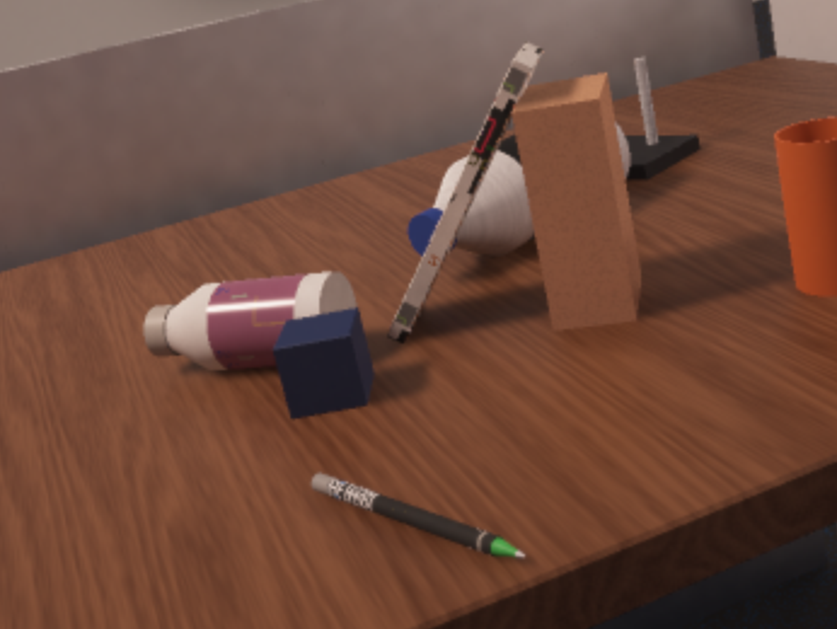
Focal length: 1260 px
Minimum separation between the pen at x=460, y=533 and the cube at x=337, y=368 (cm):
8.0
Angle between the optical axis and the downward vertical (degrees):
71
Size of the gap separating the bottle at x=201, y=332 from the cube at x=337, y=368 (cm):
1.0
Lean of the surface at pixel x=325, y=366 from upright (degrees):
0
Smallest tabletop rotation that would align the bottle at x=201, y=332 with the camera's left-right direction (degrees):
19
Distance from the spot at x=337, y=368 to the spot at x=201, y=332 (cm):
11.0
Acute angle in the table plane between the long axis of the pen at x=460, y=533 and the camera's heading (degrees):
38
